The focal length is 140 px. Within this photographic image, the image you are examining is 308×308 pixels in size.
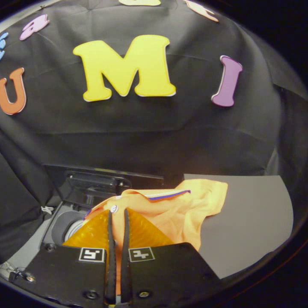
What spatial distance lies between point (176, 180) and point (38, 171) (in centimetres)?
101.9

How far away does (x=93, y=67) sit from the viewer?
0.381 metres

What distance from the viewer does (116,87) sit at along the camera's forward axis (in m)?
0.455

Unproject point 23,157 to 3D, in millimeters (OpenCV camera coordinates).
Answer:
(-908, 26, 653)

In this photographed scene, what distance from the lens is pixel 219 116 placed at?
0.582 m

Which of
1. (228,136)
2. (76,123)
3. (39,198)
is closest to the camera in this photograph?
(76,123)

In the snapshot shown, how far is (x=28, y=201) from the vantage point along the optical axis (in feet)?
2.423

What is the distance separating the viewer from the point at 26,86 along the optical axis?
14.02 inches

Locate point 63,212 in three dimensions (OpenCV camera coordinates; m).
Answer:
(-0.326, 0.261, 0.394)

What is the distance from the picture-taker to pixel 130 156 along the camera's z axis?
0.704 metres

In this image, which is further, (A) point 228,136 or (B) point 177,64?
(A) point 228,136

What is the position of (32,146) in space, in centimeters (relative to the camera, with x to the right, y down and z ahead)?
(-75.3, -5.8, 61.1)

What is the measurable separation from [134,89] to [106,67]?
15.2cm

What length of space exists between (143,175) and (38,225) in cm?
133.5

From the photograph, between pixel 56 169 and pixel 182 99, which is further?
pixel 182 99

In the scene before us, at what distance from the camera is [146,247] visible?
65 mm

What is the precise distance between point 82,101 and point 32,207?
117.0cm

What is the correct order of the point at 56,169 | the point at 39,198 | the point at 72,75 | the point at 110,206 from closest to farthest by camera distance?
1. the point at 110,206
2. the point at 56,169
3. the point at 72,75
4. the point at 39,198

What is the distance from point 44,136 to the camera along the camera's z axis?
22.83 inches

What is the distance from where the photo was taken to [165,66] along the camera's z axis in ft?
1.339

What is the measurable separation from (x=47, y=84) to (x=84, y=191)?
1.821 feet

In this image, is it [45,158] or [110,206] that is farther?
[45,158]

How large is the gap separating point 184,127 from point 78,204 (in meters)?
0.582
